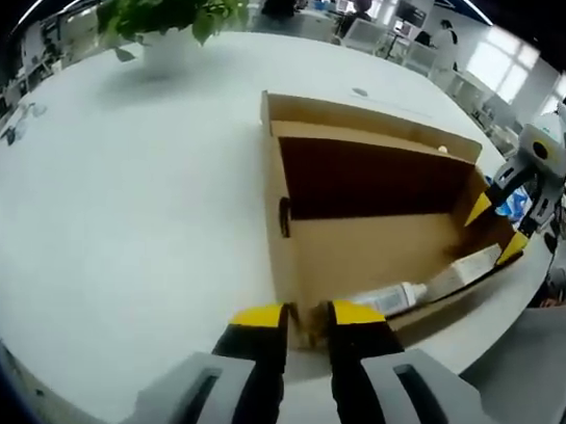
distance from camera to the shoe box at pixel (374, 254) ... 221mm
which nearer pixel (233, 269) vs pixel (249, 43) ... pixel (233, 269)
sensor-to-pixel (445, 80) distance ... 2591mm
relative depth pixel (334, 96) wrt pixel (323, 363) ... 271mm
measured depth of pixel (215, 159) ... 267mm
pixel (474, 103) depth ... 2702mm
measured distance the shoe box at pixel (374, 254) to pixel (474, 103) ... 4952mm
